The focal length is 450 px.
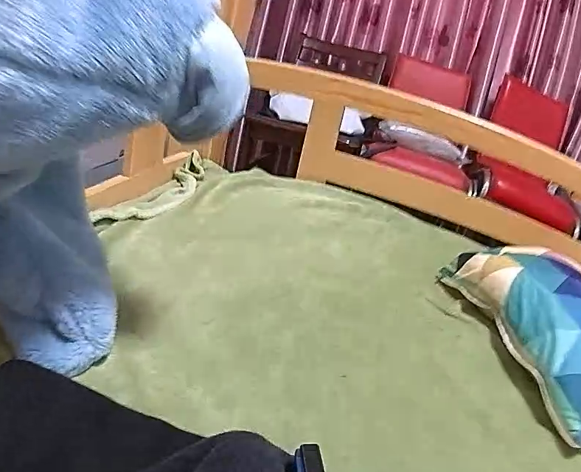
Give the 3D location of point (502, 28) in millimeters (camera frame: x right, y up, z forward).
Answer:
(971, 1030, 1819)

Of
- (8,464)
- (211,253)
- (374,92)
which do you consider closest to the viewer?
(8,464)

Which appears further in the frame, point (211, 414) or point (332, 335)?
point (332, 335)

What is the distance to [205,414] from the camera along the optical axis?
33.7cm

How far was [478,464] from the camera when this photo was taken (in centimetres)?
34.5

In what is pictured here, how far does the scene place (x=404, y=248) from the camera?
0.74m

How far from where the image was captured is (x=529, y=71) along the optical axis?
1851 mm

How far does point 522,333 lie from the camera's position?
0.50 m

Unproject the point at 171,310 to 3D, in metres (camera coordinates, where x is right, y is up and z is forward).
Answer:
(-0.125, -0.076, 0.462)

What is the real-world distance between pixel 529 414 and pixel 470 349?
4.57 inches

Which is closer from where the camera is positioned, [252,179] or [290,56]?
[252,179]

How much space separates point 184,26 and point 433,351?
0.43 metres

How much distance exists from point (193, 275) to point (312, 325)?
6.21 inches

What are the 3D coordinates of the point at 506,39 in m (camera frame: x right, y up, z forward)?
(0.992, 0.979, 1.831)

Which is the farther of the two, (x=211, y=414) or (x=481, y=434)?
(x=481, y=434)

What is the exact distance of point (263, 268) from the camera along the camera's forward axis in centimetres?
59.5

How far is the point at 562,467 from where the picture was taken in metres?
0.36

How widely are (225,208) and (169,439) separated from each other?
0.50m

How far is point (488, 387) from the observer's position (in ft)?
1.50

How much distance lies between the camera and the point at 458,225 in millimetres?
870

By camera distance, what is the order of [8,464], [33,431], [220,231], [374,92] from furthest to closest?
[374,92]
[220,231]
[33,431]
[8,464]

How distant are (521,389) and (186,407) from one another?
385 millimetres

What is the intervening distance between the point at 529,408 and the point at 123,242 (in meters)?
0.55
